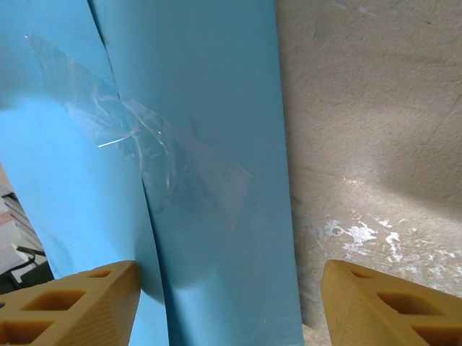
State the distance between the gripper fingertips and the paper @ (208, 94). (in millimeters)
58
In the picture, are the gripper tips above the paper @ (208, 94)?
no
